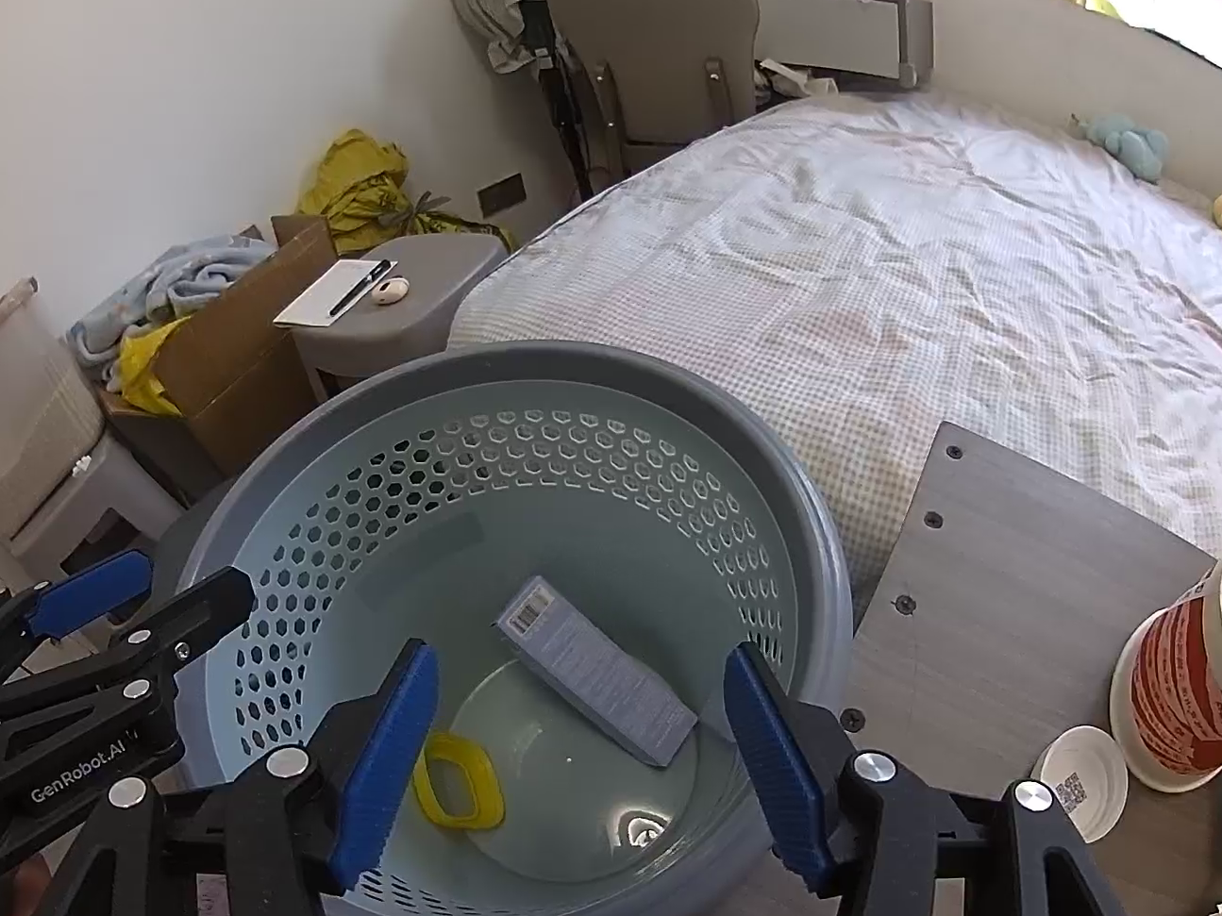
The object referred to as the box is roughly sixteen centimetres long.
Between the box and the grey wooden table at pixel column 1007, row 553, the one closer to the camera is the grey wooden table.
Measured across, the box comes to five centimetres.
